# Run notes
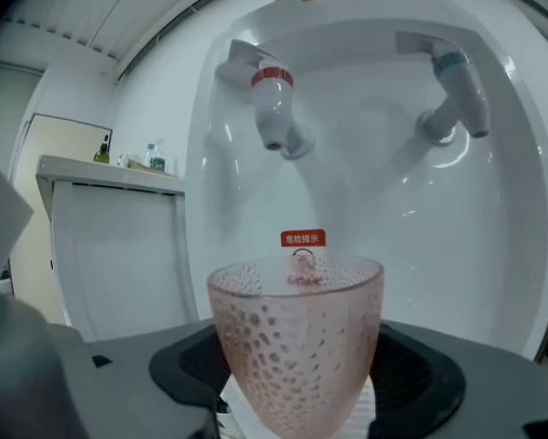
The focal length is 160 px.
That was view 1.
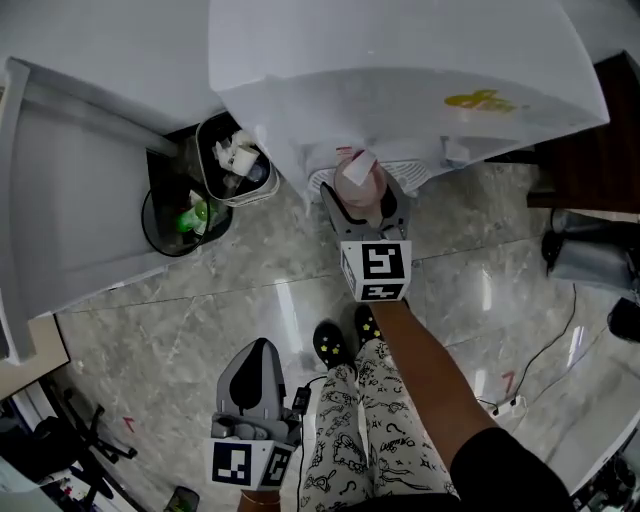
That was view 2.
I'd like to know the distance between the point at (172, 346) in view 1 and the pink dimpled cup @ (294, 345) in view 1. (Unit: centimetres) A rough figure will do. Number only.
4
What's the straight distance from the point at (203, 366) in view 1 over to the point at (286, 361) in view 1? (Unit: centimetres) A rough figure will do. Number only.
4
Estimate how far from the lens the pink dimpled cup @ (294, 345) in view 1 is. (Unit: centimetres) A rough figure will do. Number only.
4
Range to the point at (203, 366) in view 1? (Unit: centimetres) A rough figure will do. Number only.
5
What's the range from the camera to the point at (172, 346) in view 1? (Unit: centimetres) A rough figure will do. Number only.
4
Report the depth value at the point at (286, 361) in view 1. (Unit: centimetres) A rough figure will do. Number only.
4
